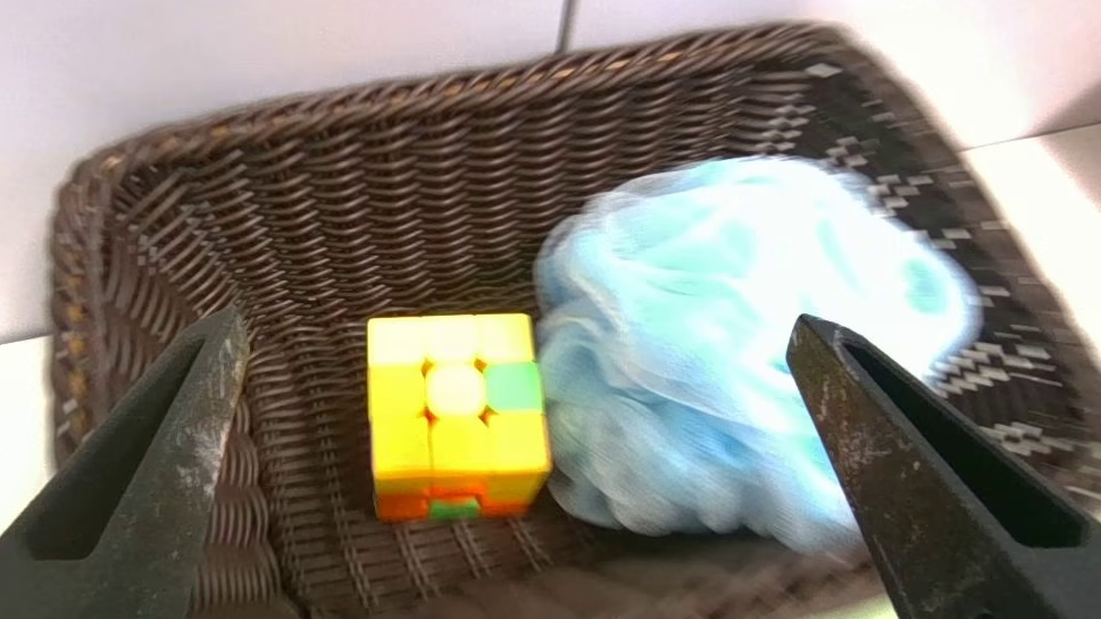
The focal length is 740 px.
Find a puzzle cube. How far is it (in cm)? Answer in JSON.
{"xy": [457, 407], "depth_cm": 23.8}
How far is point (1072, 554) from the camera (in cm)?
7.3
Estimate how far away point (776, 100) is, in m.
0.29
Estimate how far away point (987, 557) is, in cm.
7.6
